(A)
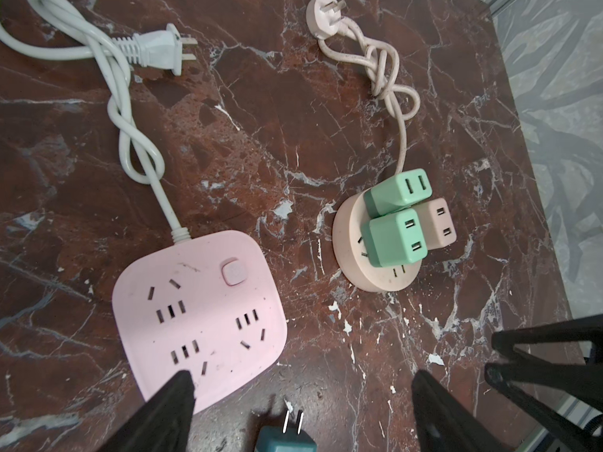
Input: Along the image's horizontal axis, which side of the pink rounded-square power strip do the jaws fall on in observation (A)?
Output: right
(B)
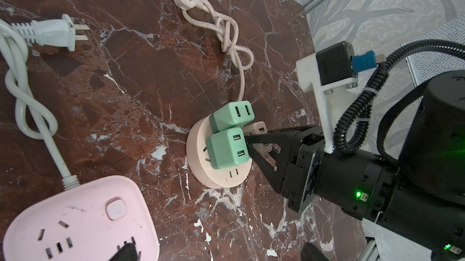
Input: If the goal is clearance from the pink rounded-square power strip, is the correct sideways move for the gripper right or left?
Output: right
